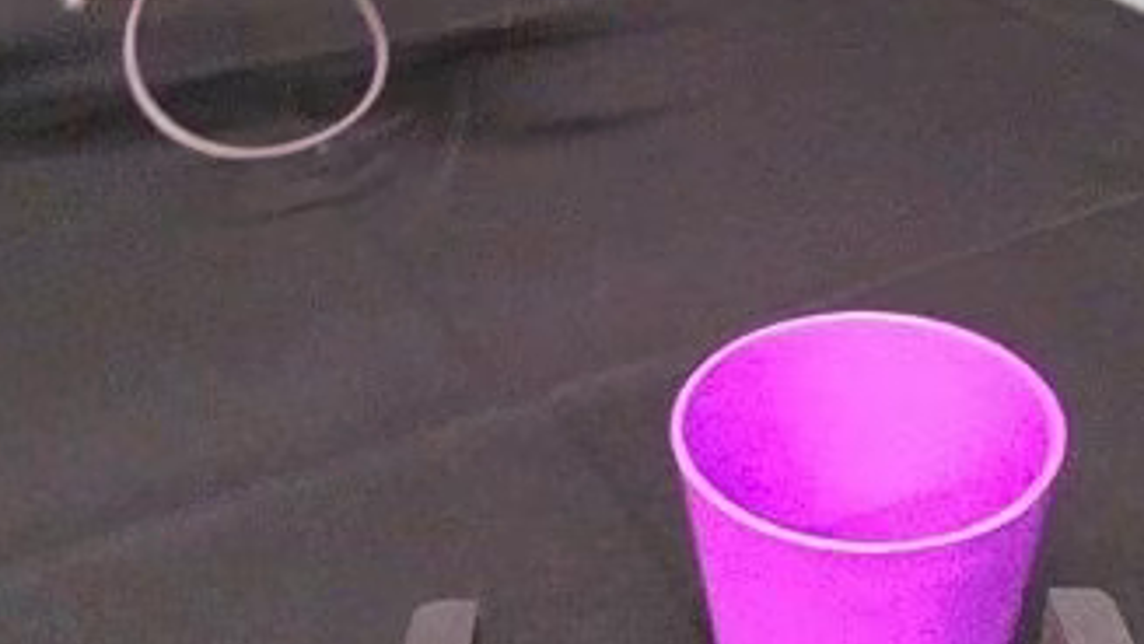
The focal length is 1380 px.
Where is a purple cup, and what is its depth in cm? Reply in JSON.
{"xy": [869, 456], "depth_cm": 26.9}
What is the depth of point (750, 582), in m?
0.217
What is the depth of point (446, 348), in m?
0.400
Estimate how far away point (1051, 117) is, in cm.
51.9
